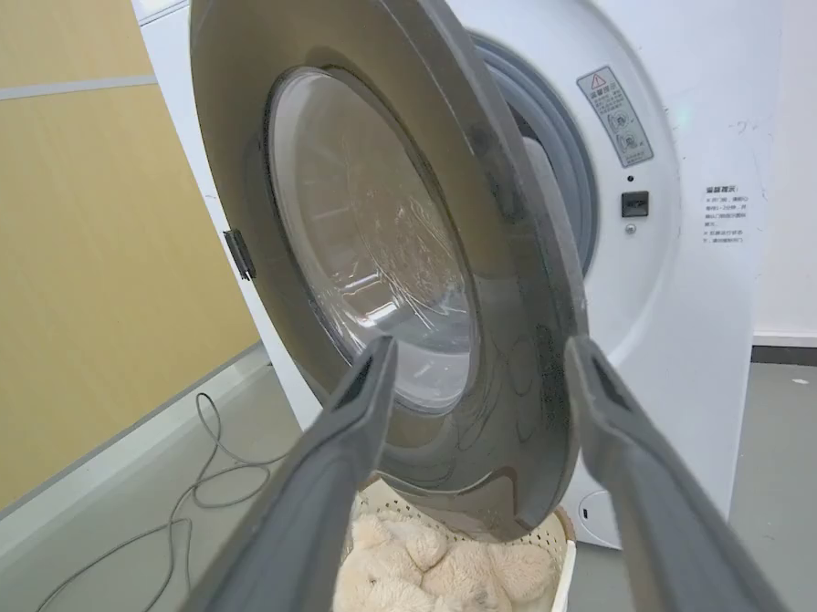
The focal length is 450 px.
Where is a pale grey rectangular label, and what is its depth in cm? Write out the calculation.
Location: (599, 85)
Endpoints: (592, 72), (642, 161)
Span in pixels = sqrt((642 - 592)**2 + (161 - 72)**2) = 102 px
Actual span ~ 8.2 cm
Depth = focal length * actual span / span in pixels = 450 * 8.2 / 102 = 36.2 cm
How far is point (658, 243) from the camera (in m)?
0.399
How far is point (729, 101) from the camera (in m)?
0.316
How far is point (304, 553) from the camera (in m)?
0.064
